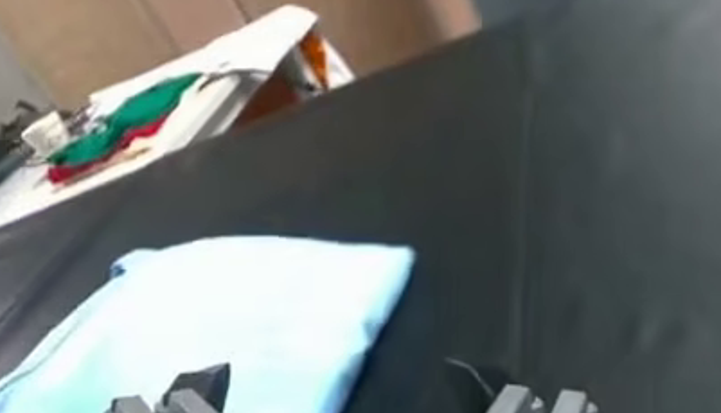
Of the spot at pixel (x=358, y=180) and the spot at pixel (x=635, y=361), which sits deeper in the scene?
the spot at pixel (x=358, y=180)
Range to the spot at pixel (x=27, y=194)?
roughly 101.8 cm
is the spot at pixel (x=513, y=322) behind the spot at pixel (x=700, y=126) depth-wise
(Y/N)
N
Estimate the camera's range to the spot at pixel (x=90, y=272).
roughly 57.4 cm
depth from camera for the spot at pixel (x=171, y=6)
roughly 203.5 cm
